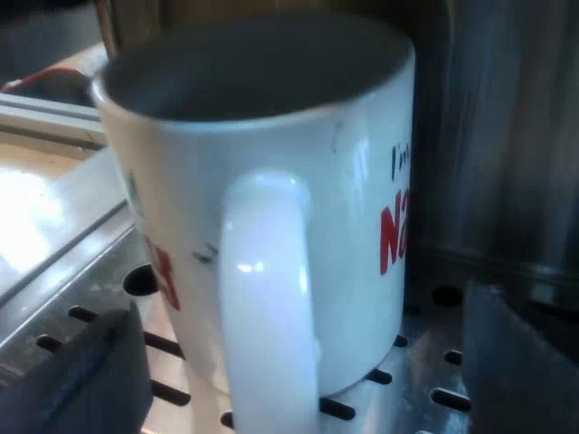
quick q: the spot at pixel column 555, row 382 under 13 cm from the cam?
yes
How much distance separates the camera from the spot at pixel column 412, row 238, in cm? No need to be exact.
around 22 cm
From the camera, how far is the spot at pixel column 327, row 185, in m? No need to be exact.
around 0.12 m
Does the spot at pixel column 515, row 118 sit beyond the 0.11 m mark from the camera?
yes
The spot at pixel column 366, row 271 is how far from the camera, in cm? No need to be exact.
around 15 cm
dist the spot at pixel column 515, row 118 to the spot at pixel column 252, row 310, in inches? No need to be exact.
around 5 in
